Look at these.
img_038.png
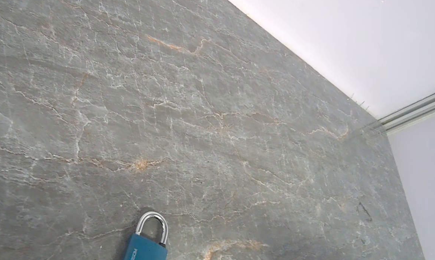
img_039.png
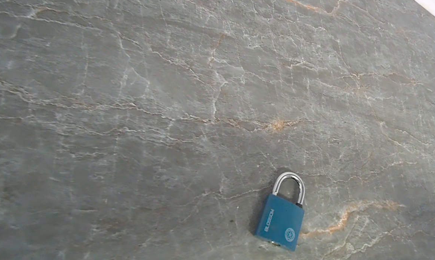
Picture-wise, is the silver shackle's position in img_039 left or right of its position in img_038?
right
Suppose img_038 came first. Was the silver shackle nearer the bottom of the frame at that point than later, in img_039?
yes
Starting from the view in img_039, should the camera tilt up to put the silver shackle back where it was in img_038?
yes
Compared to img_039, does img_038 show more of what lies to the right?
yes
